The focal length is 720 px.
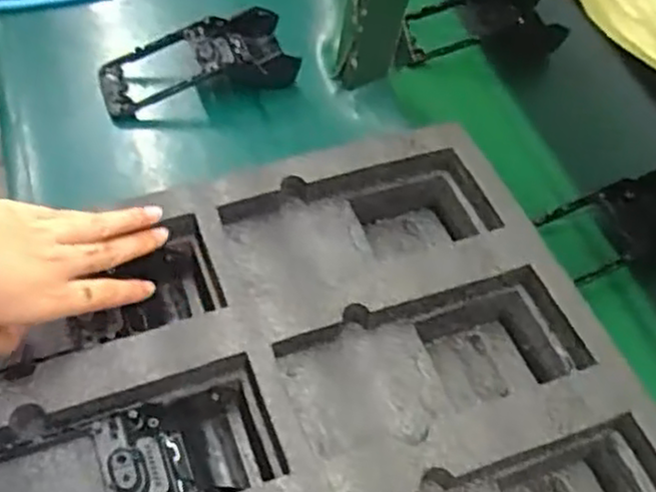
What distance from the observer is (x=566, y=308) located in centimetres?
48.8

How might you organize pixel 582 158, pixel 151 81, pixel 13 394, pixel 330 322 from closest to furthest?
pixel 13 394
pixel 330 322
pixel 151 81
pixel 582 158

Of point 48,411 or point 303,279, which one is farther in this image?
point 303,279

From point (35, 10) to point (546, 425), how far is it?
0.647m

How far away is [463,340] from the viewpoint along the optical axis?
0.536 m

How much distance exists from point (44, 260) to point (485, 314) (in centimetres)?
30.7

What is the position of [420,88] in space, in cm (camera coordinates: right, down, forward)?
(9.7, -16.6, 76.6)

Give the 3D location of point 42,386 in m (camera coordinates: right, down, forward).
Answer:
(-0.169, 0.083, 0.416)

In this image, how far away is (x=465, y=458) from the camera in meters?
0.414

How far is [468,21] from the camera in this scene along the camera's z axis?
2.579 feet

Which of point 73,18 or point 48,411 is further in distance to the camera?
point 73,18

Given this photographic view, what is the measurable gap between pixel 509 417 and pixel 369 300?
0.113m

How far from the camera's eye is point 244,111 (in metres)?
0.679

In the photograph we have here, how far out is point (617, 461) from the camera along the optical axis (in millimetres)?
454

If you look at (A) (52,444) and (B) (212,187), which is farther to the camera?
(B) (212,187)

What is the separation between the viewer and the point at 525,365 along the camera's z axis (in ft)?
1.716

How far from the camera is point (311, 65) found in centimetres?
69.6

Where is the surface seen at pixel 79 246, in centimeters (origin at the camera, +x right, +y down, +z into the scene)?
(-15.1, 0.0, 43.1)

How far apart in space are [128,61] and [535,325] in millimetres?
447

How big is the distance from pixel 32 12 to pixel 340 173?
0.427 metres

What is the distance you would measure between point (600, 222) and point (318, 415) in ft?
1.096

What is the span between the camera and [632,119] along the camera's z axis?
0.760 m

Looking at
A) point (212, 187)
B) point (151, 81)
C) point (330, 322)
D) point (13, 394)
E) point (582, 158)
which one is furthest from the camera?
point (582, 158)
